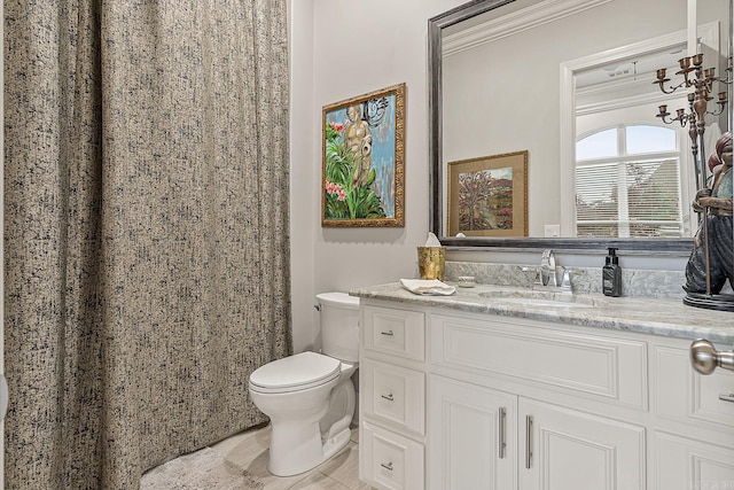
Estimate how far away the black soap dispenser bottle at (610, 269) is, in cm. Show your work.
Edge pixels: (612, 247), (611, 297)
Real span ~ 18.2 cm
Span in pixels = sqrt((612 - 611)**2 + (297 - 247)**2) = 50 px
Focal length ~ 410 px
Depth = focal length * real span / span in pixels = 410 * 18.2 / 50 = 149.2 cm
